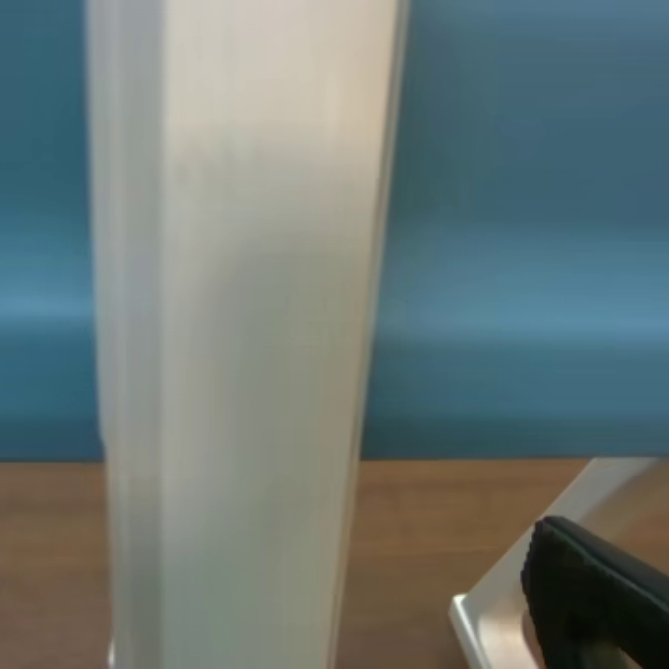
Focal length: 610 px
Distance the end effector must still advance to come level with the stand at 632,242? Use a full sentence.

Projected onto the approach axis, the distance from the fingertips to the stand at 632,242 comes to 0.7 in.

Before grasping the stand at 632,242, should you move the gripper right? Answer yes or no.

yes

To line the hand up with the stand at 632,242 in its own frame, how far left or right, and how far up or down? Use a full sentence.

It's 2.3 in right and 1.7 in up in the gripper's frame.

